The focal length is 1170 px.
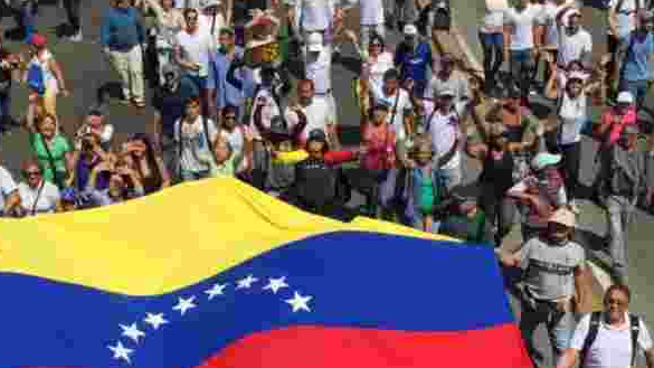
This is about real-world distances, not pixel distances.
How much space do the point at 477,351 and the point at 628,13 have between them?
9.52 metres

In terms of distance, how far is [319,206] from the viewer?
1226cm

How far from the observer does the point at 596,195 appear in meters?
14.4

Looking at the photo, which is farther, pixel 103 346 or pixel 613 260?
pixel 613 260

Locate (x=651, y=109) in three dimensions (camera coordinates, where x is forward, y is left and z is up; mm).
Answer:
(17426, -4729, 1092)

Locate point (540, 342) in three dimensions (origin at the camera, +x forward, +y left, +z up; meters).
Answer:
(11.36, -2.05, -1.53)

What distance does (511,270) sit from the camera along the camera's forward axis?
41.8ft

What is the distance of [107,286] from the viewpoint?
30.6ft

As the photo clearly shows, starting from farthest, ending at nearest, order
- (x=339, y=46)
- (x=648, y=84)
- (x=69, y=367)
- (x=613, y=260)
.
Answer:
(x=339, y=46), (x=648, y=84), (x=613, y=260), (x=69, y=367)

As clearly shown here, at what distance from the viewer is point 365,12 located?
17548 millimetres

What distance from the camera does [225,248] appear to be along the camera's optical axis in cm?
978

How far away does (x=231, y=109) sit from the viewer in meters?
13.4

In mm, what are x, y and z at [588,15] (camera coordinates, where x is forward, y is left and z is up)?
(22178, -4860, 3139)

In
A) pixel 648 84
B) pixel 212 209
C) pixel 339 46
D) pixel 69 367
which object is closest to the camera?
pixel 69 367

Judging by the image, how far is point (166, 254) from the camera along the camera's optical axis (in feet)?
32.3

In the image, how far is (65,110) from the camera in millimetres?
18021

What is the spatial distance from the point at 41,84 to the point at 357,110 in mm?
4906

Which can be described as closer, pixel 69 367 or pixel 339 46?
pixel 69 367

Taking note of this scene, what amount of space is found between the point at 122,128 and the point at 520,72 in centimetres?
589

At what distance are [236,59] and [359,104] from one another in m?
1.73

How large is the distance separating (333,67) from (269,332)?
11.2 m

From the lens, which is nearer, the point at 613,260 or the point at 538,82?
the point at 613,260

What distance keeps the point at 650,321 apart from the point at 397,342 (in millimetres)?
3877
